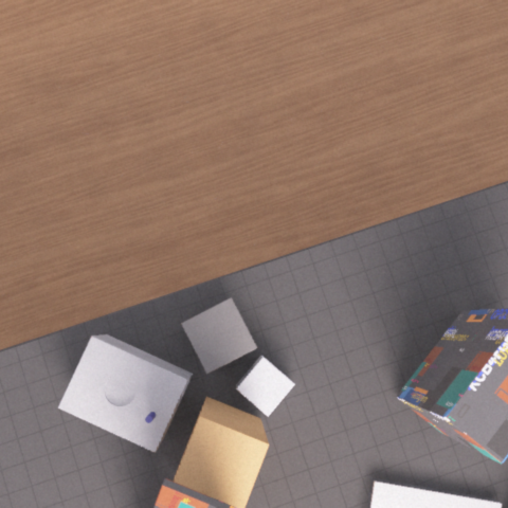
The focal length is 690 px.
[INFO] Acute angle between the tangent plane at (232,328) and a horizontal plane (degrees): 0
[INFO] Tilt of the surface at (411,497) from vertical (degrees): 90
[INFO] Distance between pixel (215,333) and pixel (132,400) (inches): 3
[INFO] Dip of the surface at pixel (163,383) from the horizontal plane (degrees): 0
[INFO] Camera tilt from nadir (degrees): 6
